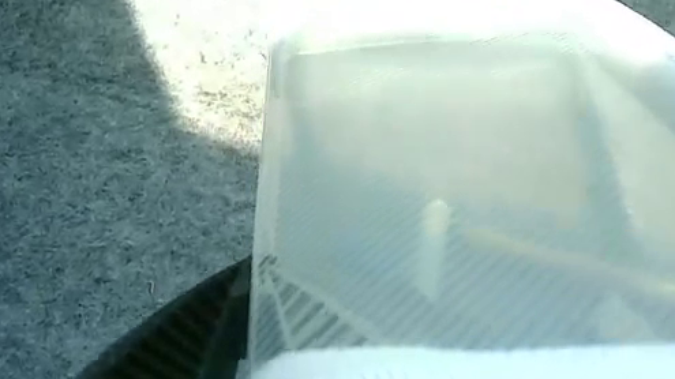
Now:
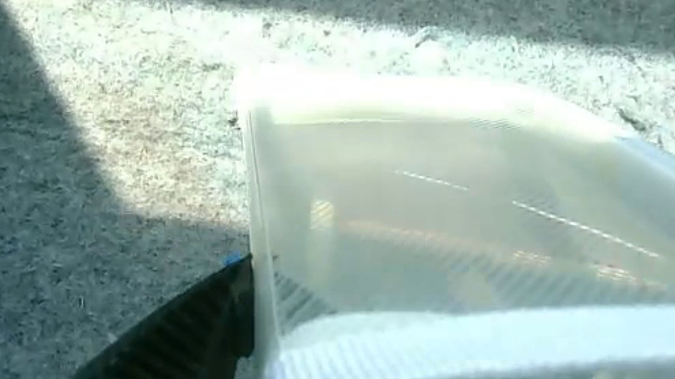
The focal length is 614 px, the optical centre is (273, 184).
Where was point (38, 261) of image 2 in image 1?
[110, 236]
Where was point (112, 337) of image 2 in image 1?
hidden
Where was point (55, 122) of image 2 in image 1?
[147, 88]
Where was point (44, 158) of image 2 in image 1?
[130, 126]
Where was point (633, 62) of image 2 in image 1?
out of view
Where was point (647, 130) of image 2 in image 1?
out of view
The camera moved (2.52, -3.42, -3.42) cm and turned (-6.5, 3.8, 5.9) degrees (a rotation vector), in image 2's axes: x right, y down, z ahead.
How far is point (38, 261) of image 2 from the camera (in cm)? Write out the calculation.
In image 1: (110, 236)
Lens distortion: small
With the camera's turn undone = (110, 236) rotated by (6.5, -3.8, -5.9) degrees = (69, 185)
Parallax in y = 185 - 261 = -76 px
Pixels from centre = 185 - 184 = 1 px
Depth = (focal length × move down - pixels from centre × move ahead) / parallax = (614 × (-3.42) - 1 × (-3.42)) / (-76) = (-2099.88 - (-3.42)) / (-76) = -2096.46 / (-76) = 27.6 cm
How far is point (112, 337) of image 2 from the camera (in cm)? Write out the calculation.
In image 1: hidden, so can't triangulate
Depth ≈ 27.1 cm
